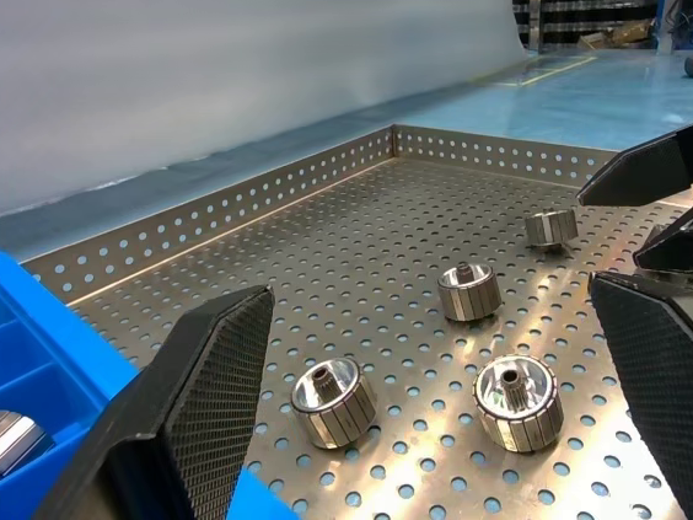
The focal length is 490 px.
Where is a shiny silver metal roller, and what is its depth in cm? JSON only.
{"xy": [471, 295], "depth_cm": 29.4}
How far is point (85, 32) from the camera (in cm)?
49.2
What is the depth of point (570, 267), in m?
0.342
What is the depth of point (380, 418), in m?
0.235
